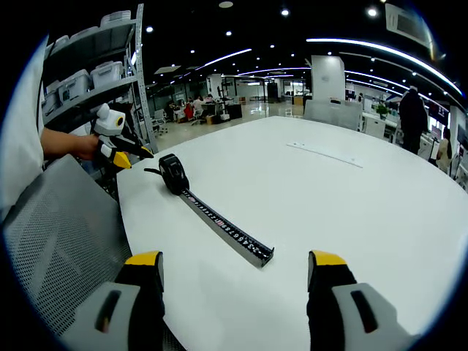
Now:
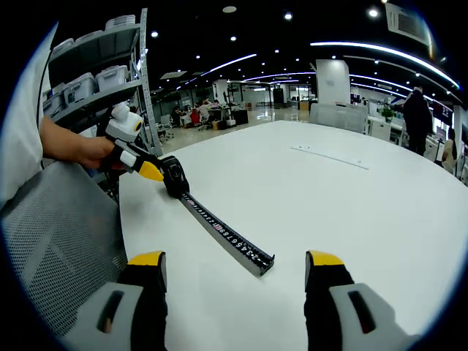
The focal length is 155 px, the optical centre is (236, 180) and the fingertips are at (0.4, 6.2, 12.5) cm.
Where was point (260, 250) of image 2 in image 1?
[260, 244]
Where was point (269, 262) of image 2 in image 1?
[269, 254]
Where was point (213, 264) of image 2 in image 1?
[216, 258]
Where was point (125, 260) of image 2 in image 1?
[128, 257]
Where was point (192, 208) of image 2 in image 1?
[193, 205]
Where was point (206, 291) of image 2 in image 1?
[207, 286]
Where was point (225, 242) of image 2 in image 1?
[227, 237]
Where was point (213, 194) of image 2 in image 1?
[213, 190]
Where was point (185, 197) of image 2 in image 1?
[185, 194]
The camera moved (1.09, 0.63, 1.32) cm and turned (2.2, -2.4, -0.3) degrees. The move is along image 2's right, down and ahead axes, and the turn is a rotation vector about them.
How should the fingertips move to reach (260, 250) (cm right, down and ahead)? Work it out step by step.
In image 1: (260, 244)
Lens distortion: small
Without the rotation = (260, 244) rotated by (-2.2, 2.4, 0.3) degrees = (267, 252)
Parallax in x = 267 − 260 = 7 px, too small to triangulate
Depth by eye ≈ 17.9 cm
Right of the camera ≈ 3.0 cm
Down from the camera ≈ 8.8 cm
Offset = (right, down, depth) − fingertips = (3.0, 8.8, 17.9) − (0.4, 6.2, 12.5) = (2.6, 2.6, 5.4) cm
Is that point where the fingertips would close? no
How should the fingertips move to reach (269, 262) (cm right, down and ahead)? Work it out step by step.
In image 1: (269, 254)
Lens distortion: too large to triangulate
Depth by eye ≈ 16.1 cm
Right of the camera ≈ 3.8 cm
Down from the camera ≈ 9.5 cm
Offset = (right, down, depth) − fingertips = (3.8, 9.5, 16.1) − (0.4, 6.2, 12.5) = (3.4, 3.3, 3.6) cm
Is that point where the fingertips would close? no
